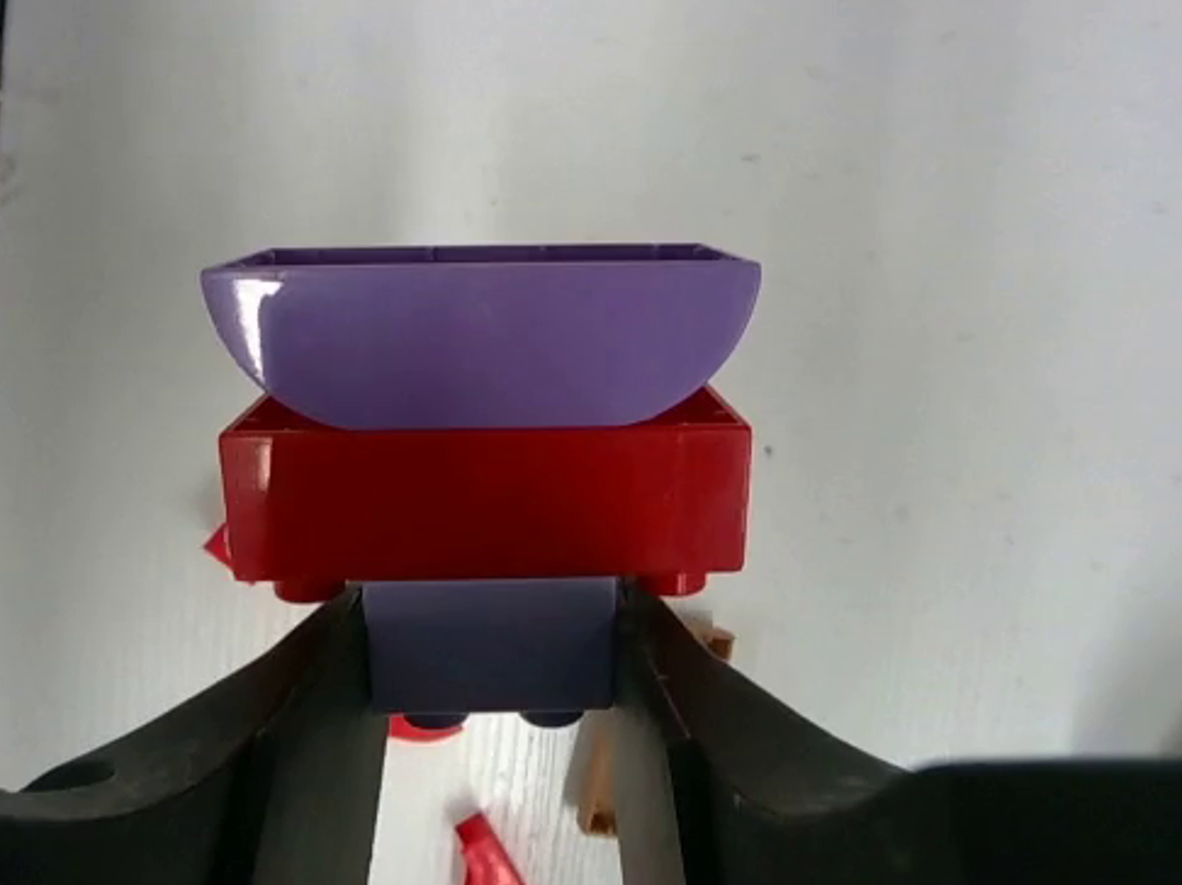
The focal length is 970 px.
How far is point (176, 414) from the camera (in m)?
0.250
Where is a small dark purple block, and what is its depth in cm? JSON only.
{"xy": [456, 645], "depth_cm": 12.4}
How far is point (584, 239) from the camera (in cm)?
26.8
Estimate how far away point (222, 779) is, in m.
0.074
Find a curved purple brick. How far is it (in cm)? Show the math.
Pixel: (465, 336)
Opposite edges: (225, 340), (741, 333)
Apparent span = sqrt((741 - 225)**2 + (340 - 333)**2) = 516 px
True span ~ 5.8 cm
Depth = focal length * true span / apparent span = 970 * 5.8 / 516 = 10.9 cm
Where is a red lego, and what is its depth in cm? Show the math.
Pixel: (329, 506)
Opposite edges: (228, 499), (748, 490)
Apparent span = sqrt((748 - 228)**2 + (499 - 490)**2) = 520 px
True span ~ 6.3 cm
Depth = focal length * true span / apparent span = 970 * 6.3 / 520 = 11.8 cm
